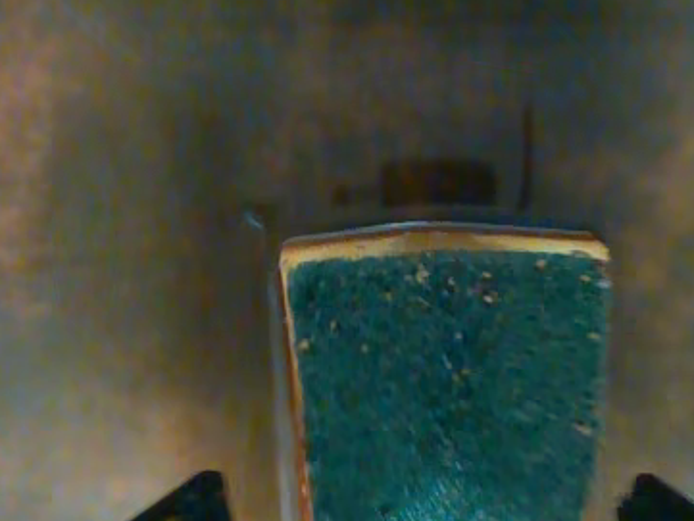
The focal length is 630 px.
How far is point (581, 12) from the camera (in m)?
0.12
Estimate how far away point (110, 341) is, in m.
0.12
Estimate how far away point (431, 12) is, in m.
0.12
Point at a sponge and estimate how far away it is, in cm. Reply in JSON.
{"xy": [448, 335], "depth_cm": 8.8}
